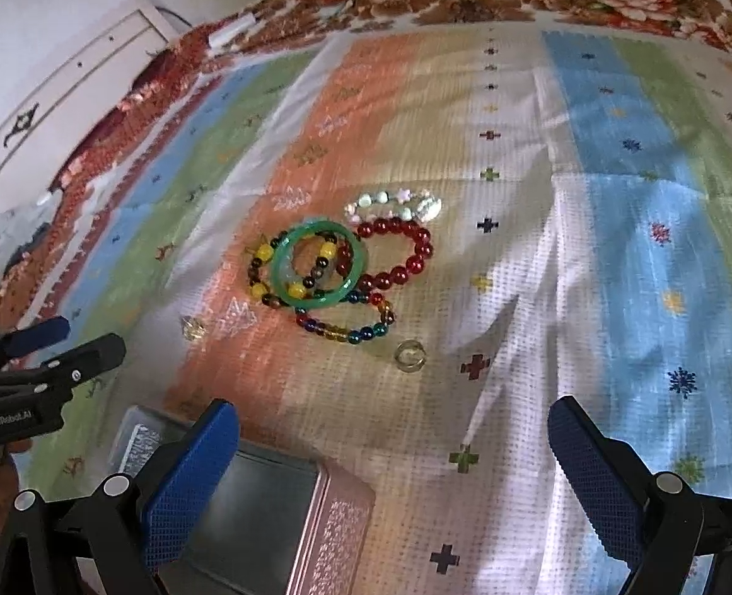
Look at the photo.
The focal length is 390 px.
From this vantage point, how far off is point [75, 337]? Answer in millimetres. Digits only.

361

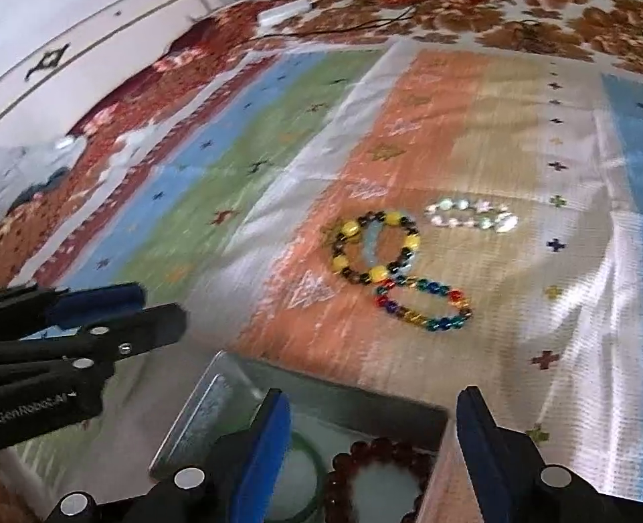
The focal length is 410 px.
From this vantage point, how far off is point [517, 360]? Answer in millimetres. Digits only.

253

